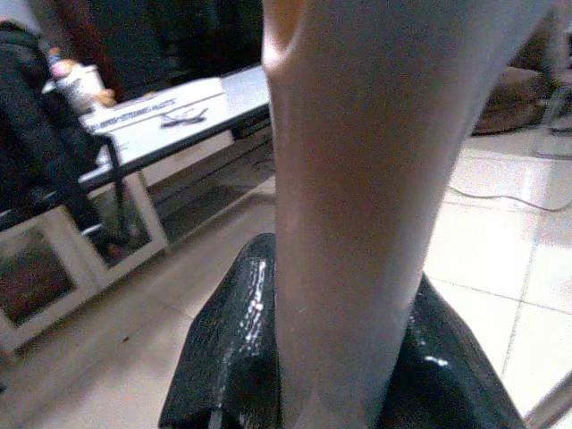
Please tell me the depth of the spot at pixel (35,63) as seen from the camera. Round it. Tell me briefly. Answer: About 54 cm from the camera.
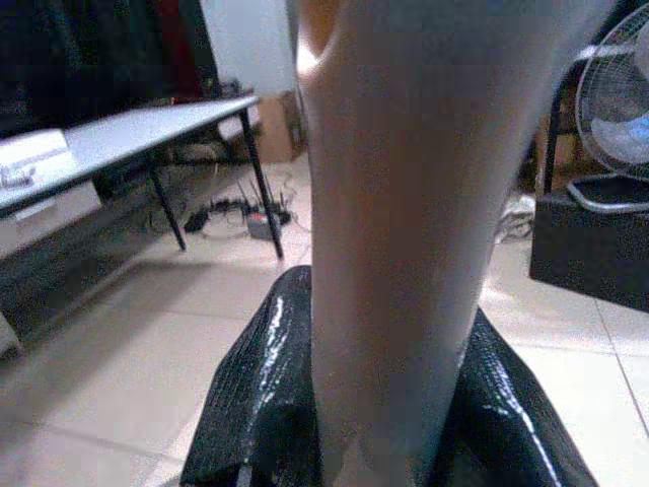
Please tell me the depth of the spot at pixel (601,56) as seen from the camera. Round it. Tell me briefly. Answer: About 96 cm from the camera.
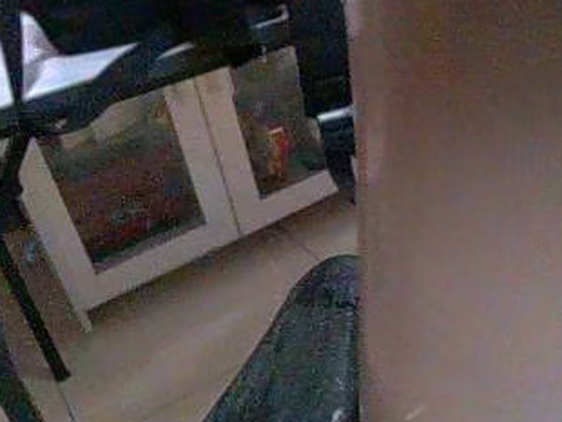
Please tell me the depth of the spot at pixel (144,82) as seen from the camera. Round it. Tell me briefly. Answer: About 57 cm from the camera.
